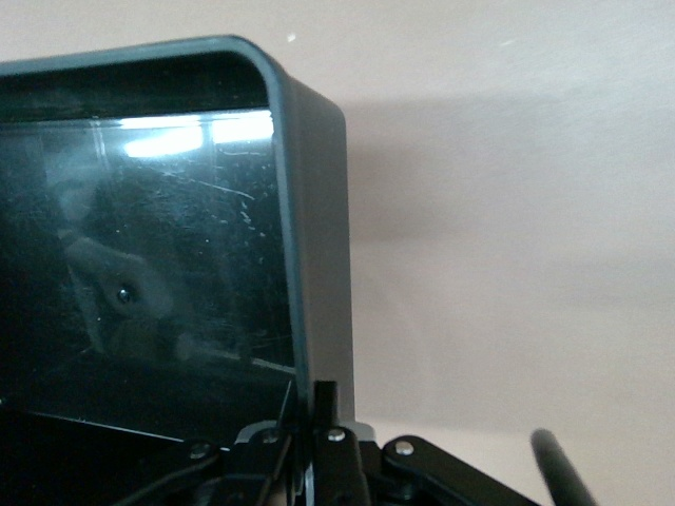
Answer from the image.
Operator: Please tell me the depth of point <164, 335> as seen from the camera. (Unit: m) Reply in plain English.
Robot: In camera coordinates, point <164, 335> has a depth of 0.248 m.
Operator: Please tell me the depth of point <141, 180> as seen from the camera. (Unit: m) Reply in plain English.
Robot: In camera coordinates, point <141, 180> has a depth of 0.218 m.
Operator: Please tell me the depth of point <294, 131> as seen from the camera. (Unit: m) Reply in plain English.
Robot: In camera coordinates, point <294, 131> has a depth of 0.107 m.
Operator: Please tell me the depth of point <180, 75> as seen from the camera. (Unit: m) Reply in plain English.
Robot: In camera coordinates, point <180, 75> has a depth of 0.130 m.
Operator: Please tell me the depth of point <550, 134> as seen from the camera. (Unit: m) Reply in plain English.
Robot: In camera coordinates, point <550, 134> has a depth of 0.272 m.
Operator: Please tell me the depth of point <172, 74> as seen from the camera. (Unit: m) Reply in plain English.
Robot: In camera coordinates, point <172, 74> has a depth of 0.128 m.
